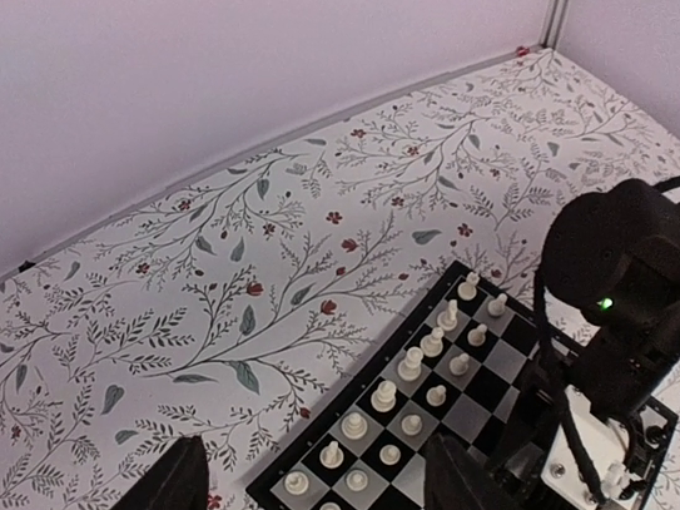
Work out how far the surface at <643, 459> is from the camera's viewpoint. 19.7 cm
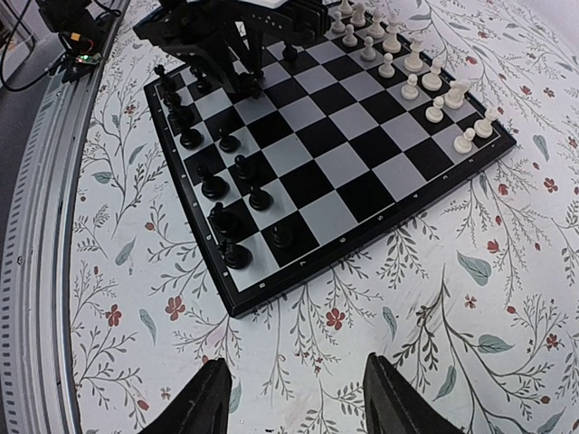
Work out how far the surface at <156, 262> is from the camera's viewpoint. 24.0 cm
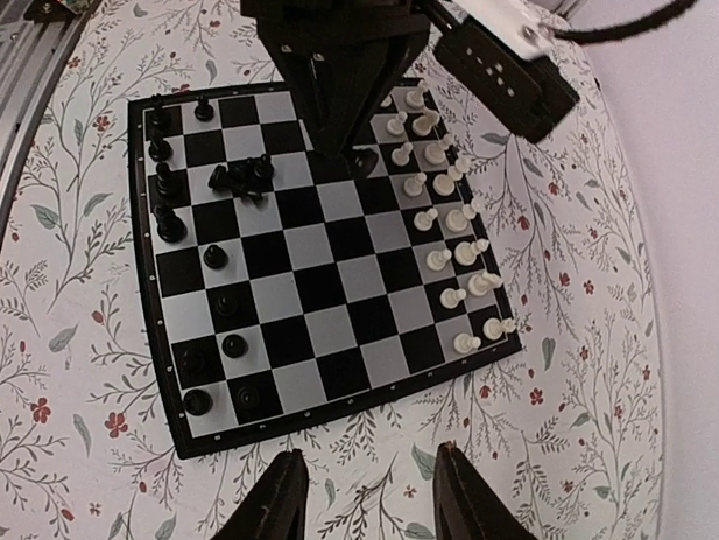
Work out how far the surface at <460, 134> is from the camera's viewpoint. 38.5 cm
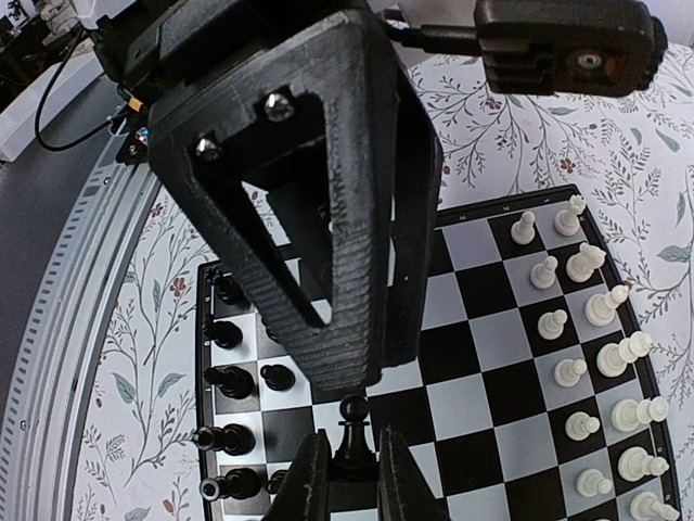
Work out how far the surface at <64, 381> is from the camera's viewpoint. 25.1 cm
